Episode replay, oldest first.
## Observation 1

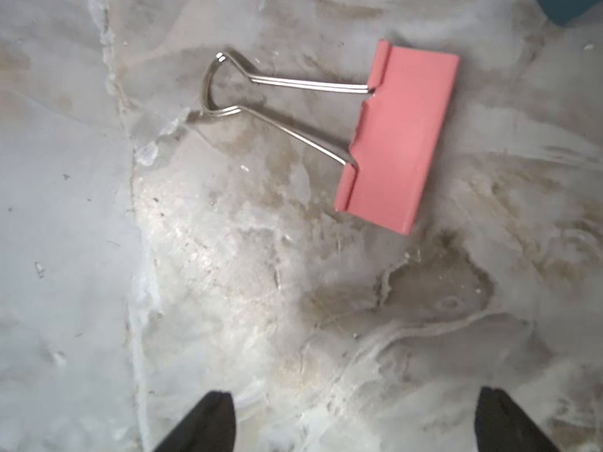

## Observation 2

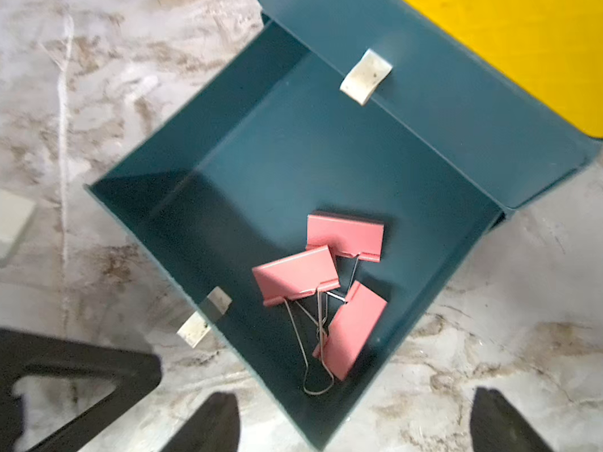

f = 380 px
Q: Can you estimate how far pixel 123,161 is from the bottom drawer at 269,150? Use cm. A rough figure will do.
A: 10 centimetres
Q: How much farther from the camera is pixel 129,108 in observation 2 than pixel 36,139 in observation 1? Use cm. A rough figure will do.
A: 17 centimetres
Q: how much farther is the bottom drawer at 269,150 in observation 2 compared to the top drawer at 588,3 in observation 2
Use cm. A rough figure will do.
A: 21 centimetres
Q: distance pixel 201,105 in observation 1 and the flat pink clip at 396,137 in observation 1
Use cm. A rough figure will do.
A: 7 centimetres
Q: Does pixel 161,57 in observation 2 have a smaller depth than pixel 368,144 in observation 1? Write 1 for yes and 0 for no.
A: 0
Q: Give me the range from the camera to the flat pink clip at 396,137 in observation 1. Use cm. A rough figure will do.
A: 11 centimetres
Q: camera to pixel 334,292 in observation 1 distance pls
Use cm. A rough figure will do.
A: 13 centimetres
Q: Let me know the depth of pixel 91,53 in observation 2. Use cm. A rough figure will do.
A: 33 centimetres
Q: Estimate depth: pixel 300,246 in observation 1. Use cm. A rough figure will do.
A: 13 centimetres
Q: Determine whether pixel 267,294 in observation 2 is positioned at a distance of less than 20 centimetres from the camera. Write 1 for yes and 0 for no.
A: 0
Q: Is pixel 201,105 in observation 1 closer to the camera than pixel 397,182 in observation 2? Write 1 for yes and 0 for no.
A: 1
